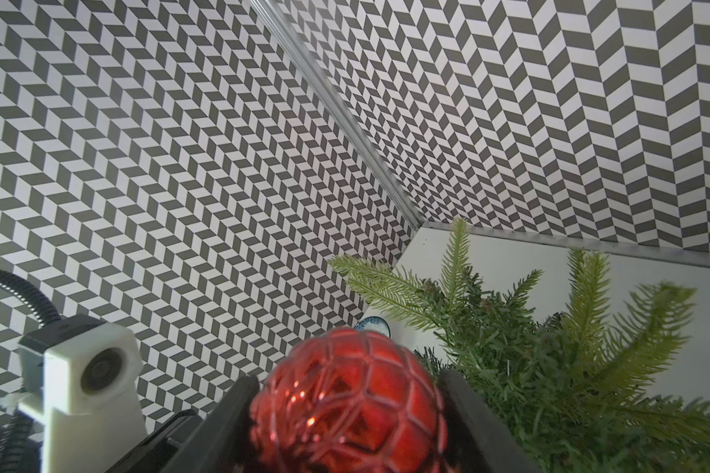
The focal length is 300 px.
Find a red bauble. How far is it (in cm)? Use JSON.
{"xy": [348, 406], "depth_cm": 6.7}
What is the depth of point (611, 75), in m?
0.35
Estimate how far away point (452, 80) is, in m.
0.50
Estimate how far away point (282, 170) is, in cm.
71.0
